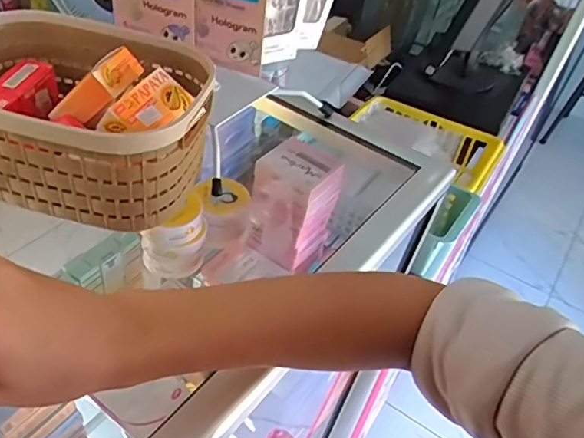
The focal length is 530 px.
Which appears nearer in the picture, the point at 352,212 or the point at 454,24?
the point at 352,212

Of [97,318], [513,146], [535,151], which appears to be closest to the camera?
[97,318]

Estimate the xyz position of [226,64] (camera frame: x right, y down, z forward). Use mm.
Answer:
(-58, -135, 466)

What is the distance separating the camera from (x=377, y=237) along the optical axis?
70.4cm

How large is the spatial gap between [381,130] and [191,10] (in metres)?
0.583

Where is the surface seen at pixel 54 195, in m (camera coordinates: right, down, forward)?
(-0.183, -0.018, 0.394)

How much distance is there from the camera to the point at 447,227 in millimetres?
837

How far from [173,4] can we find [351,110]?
664mm

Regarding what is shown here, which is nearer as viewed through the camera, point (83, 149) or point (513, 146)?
point (83, 149)

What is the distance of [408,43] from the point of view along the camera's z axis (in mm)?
1302

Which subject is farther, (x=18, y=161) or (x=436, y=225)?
(x=436, y=225)

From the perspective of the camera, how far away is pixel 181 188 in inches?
16.87

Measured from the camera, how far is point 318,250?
27.74 inches

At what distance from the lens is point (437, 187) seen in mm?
580

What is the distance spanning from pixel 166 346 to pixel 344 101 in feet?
2.669

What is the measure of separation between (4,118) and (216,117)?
0.265 meters

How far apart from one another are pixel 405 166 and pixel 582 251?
2043mm

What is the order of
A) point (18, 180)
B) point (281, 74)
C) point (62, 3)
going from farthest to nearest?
point (62, 3)
point (281, 74)
point (18, 180)

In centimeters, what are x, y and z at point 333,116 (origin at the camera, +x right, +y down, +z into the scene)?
(4.5, -11.2, 59.4)

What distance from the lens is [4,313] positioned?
7.92 inches

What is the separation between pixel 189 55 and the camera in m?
0.451

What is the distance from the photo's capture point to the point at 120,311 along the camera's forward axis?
0.857 ft

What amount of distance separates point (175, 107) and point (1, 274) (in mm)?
230
